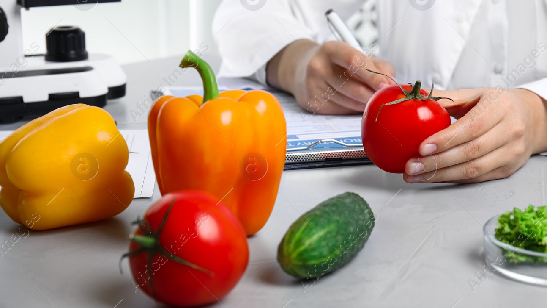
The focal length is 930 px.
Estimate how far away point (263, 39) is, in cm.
107.1
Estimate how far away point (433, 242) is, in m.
0.644
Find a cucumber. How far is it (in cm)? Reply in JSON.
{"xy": [326, 237], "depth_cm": 58.6}
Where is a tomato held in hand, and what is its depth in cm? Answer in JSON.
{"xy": [400, 124], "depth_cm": 71.9}
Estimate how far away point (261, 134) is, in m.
0.644
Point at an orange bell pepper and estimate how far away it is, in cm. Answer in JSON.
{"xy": [221, 145], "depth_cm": 63.1}
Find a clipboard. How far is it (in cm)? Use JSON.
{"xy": [326, 155], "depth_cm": 78.6}
